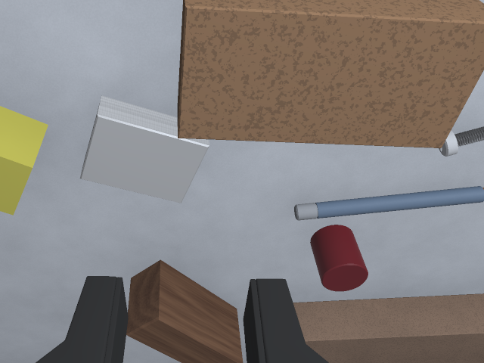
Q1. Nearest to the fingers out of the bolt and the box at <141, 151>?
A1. The box

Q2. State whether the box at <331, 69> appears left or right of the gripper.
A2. Right

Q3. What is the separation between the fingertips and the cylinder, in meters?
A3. 0.207 m

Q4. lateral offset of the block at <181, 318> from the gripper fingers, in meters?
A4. Left: 0.005 m

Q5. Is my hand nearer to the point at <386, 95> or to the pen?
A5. The point at <386, 95>

